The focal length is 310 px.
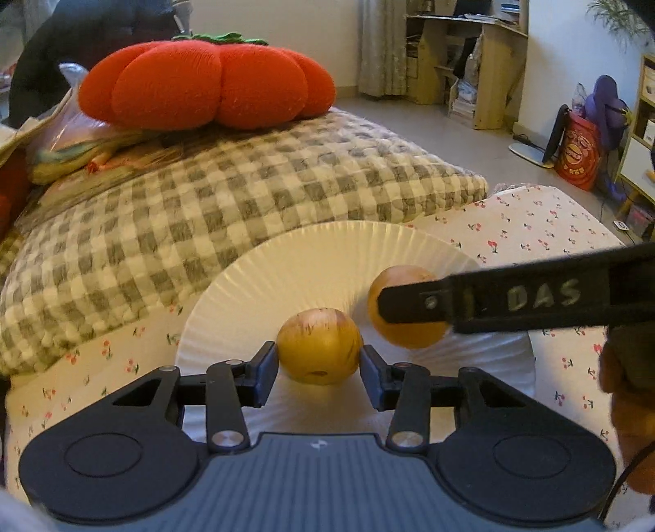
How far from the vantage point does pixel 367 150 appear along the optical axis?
0.967 feet

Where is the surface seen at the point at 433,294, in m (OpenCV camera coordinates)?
(0.045, 0.005, 0.113)

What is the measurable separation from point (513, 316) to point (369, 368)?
6.6 cm

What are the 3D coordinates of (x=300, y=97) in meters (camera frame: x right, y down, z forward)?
(-0.021, -0.217, 0.316)

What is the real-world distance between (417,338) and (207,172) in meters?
0.240

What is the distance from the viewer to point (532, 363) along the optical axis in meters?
0.140

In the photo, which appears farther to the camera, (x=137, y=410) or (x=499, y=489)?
(x=137, y=410)

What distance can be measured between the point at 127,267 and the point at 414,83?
7.627 feet

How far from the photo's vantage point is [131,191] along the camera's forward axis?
0.261 m

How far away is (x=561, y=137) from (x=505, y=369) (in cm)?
163.7

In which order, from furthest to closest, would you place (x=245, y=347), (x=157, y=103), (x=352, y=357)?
1. (x=157, y=103)
2. (x=245, y=347)
3. (x=352, y=357)

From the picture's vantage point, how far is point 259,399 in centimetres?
10.4

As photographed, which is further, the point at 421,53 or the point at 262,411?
the point at 421,53

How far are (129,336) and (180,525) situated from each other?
229 mm

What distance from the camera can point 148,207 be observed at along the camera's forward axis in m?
0.240

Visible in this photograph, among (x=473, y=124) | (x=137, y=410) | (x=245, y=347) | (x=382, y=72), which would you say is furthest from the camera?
(x=382, y=72)

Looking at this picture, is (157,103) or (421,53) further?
(421,53)

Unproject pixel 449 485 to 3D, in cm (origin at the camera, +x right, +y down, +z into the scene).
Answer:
(2.4, 3.7, 4.3)

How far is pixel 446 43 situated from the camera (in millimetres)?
1591

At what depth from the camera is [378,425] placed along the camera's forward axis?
16.3 cm

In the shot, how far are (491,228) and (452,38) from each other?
2.228 m

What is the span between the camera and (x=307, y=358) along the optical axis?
5.47 inches

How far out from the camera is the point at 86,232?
220 mm
